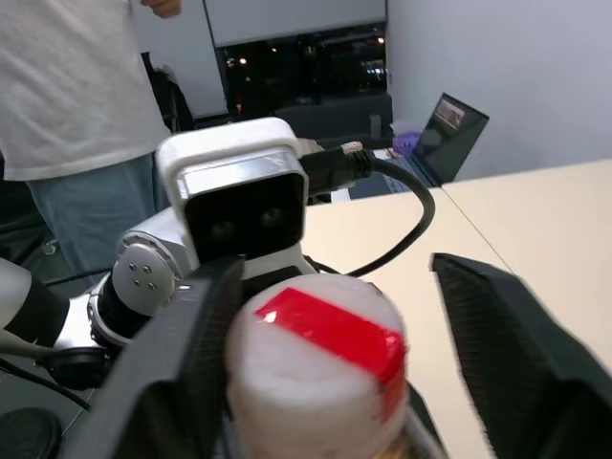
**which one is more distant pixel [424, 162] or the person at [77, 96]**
pixel [424, 162]

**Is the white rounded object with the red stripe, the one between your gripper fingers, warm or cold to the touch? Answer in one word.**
Unknown

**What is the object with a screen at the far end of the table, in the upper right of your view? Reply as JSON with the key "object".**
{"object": "laptop"}

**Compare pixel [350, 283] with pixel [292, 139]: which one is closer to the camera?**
pixel [350, 283]

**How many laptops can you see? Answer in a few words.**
Just one laptop.

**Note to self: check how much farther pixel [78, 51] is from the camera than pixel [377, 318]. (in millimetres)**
714

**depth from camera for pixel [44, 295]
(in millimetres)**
275

